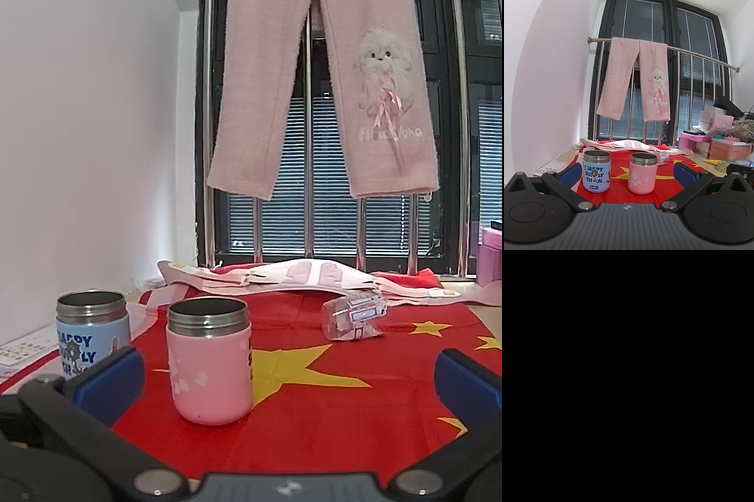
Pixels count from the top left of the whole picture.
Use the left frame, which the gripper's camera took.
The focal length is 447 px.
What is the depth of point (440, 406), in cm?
43.5
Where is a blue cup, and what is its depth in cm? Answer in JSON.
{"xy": [90, 329], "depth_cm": 41.4}
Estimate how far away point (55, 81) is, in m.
0.691
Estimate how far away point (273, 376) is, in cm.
53.1
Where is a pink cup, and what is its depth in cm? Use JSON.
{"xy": [210, 362], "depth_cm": 39.1}
